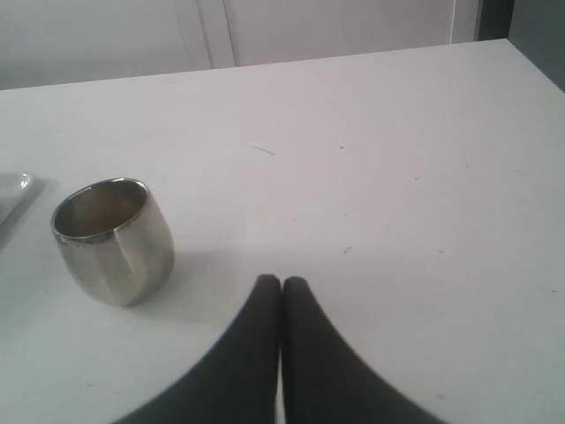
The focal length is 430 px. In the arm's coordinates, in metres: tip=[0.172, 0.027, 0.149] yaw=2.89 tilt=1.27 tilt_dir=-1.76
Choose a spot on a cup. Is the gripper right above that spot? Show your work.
Cup: pixel (118, 251)
Spot straight below the gripper: below the image
Offset right in the image ~ -0.128 m
Offset up in the image ~ 0.134 m
Image right, in the arm's axes = (cos(yaw), sin(yaw)) = (cos(2.89), sin(2.89)) = (-0.969, 0.249)
Image up, in the arm's axes = (-sin(yaw), cos(yaw)) = (-0.249, -0.969)
Move = offset right * image right + offset up * image up = -0.128 * (-0.969, 0.249) + 0.134 * (-0.249, -0.969) = (0.091, -0.162) m
New position = tip + move = (0.172, 0.027) + (0.091, -0.162) = (0.263, -0.135) m
Length of the move = sqrt(0.091**2 + (-0.162)**2) = 0.186 m
Lined up (within 0.02 m)? 0.186 >= 0.02, so no
